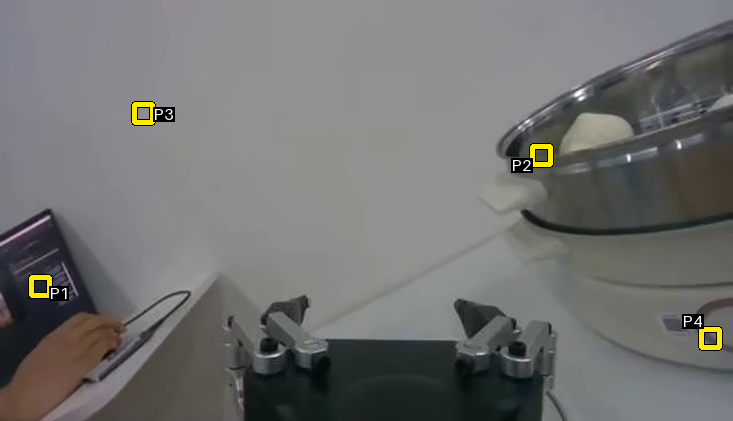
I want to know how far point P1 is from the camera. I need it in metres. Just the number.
0.695
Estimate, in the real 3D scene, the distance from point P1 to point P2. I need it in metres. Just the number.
0.878
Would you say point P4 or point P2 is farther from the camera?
point P2
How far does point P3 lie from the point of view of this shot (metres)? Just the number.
0.659
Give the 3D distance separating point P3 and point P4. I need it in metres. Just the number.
0.809
